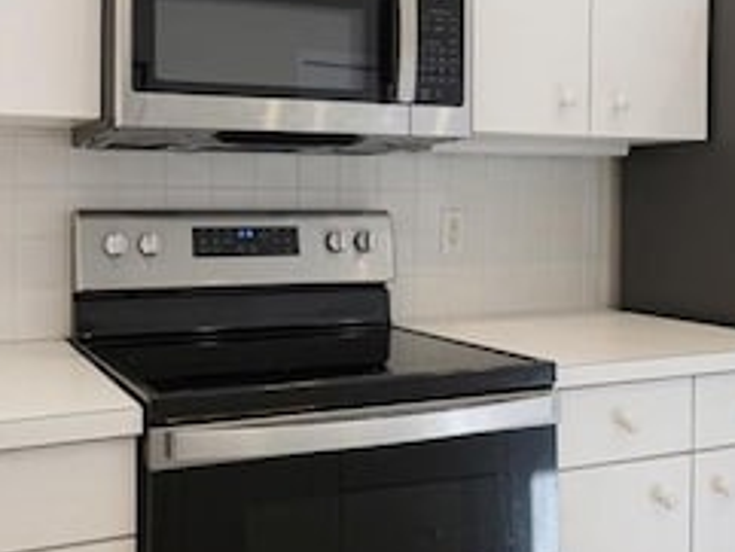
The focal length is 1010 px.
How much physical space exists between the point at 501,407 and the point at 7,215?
40.3 inches

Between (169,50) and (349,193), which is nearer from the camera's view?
(169,50)

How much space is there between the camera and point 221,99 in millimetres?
1790

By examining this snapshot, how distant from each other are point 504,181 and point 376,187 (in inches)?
15.5

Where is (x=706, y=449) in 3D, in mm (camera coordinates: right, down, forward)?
(664, 348, 2128)

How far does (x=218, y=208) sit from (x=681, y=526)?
114 cm

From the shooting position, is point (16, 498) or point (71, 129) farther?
point (71, 129)

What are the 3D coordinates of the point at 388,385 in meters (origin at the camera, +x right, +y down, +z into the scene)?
(0.03, 0.18, 1.64)

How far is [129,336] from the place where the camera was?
202 centimetres

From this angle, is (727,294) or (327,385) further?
(727,294)

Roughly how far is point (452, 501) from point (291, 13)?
3.00 feet

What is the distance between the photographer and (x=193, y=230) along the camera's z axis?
2.09 meters

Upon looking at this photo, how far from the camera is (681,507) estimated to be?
209 cm

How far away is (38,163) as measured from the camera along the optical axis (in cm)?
199

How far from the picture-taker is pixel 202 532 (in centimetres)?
147

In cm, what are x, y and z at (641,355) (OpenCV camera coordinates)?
(53, 16, 207)

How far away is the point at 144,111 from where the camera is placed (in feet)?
5.62

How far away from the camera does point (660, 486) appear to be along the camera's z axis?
6.75ft

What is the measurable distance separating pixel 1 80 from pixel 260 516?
0.84 metres

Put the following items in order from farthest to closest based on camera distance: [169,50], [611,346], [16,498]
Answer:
[611,346]
[169,50]
[16,498]

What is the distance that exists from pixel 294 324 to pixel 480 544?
68 cm

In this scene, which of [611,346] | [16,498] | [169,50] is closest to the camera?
[16,498]

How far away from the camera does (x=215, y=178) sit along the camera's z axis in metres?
2.20
